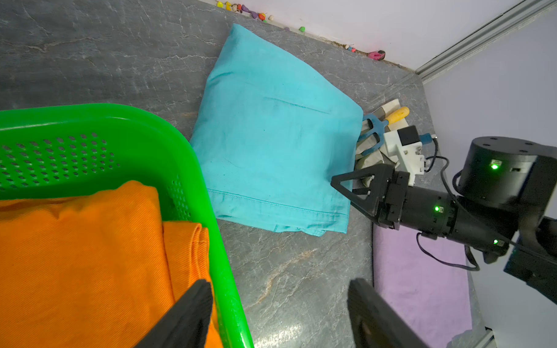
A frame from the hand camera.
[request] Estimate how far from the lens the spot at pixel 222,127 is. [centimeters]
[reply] It's 27.9 centimetres away.
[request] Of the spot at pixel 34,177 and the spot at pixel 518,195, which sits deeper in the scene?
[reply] The spot at pixel 518,195, by depth.
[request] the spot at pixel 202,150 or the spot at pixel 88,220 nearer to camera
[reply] The closer one is the spot at pixel 88,220.
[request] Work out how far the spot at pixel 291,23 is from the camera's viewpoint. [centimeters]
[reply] Roughly 44.8 centimetres.
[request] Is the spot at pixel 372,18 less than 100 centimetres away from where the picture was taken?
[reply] yes
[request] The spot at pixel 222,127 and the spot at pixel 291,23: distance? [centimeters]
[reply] About 31.8 centimetres, straight-line.
